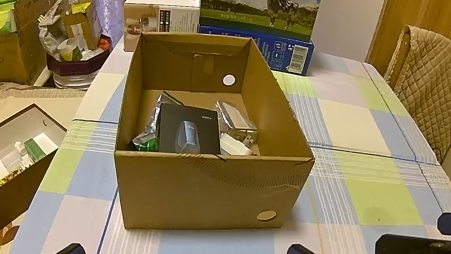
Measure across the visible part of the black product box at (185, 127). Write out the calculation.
True span ≈ 7.9 cm
Edges: (158, 127), (218, 129)
Span in pixels = sqrt((218 - 158)^2 + (129 - 127)^2) = 60 px
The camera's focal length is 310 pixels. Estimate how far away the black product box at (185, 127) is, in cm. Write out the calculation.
Depth = focal length * true span / span in pixels = 310 * 7.9 / 60 = 40.8 cm
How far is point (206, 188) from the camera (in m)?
0.33
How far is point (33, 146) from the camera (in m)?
0.78
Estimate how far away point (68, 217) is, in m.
0.39
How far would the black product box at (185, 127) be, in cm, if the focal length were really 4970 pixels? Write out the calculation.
Depth = focal length * true span / span in pixels = 4970 * 7.9 / 60 = 654.4 cm
